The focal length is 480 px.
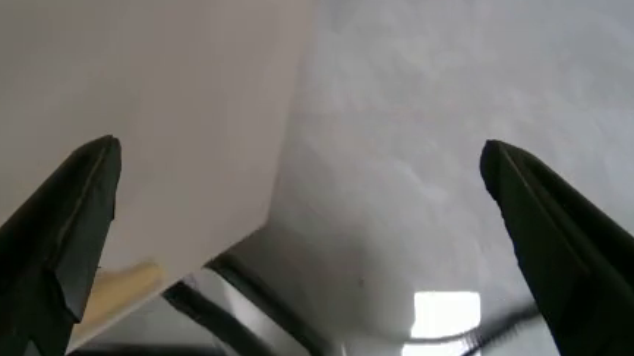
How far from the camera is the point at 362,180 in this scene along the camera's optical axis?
2.464 feet

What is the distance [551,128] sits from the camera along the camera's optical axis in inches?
28.76

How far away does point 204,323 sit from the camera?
0.543m

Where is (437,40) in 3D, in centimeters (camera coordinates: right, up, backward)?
(17.8, 20.8, -73.9)

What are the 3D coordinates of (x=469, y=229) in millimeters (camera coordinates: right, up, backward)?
(222, -75, -740)

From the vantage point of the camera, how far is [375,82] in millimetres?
747

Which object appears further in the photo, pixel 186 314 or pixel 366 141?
pixel 366 141

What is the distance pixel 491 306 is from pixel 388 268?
0.515ft

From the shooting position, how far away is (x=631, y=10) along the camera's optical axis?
0.722 metres

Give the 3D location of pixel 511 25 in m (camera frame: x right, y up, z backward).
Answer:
(0.284, 0.225, -0.732)

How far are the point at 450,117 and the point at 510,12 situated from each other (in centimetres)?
17.7

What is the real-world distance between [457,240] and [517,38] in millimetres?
311

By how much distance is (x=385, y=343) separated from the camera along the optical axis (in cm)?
77.0

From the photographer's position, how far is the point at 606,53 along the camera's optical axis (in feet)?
2.380

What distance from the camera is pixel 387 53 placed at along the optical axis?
0.745 m

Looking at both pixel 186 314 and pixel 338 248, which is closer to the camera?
pixel 186 314

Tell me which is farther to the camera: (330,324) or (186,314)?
(330,324)

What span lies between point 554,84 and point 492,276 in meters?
0.294

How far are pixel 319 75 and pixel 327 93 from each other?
3.0 cm

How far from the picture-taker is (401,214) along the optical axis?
74.9 cm

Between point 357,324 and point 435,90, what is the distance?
0.382m
